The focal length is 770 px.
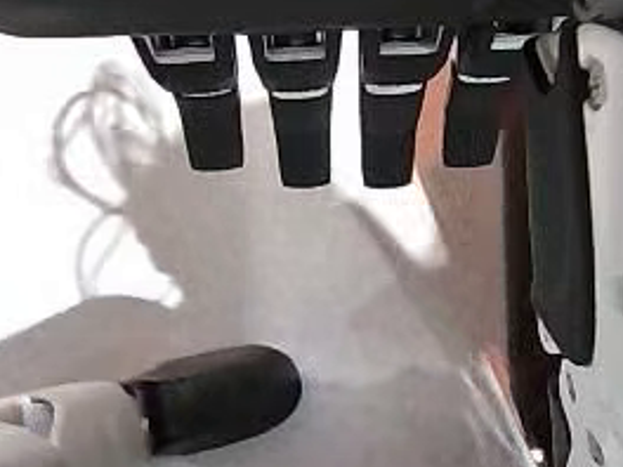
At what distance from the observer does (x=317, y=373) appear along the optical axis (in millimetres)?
512

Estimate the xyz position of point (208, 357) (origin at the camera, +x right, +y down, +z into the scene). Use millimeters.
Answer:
(-64, 79, 494)

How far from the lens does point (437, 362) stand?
1.729 feet

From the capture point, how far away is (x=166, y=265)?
0.51 metres

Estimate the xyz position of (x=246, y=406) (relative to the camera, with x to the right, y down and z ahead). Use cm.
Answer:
(-3.9, 10.9, 48.1)

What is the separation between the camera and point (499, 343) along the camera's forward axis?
1.758 ft

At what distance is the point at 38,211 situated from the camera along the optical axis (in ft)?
1.63

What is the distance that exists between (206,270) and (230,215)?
0.04 metres

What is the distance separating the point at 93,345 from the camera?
1.612ft

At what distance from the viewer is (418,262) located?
0.54 meters

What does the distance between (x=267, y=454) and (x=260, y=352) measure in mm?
66

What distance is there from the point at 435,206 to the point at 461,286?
6.0 cm

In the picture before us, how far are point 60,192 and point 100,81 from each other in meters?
0.08

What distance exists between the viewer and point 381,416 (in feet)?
1.69

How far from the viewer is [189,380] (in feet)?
1.54

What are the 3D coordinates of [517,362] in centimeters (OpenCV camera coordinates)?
(13.2, 8.2, 47.9)
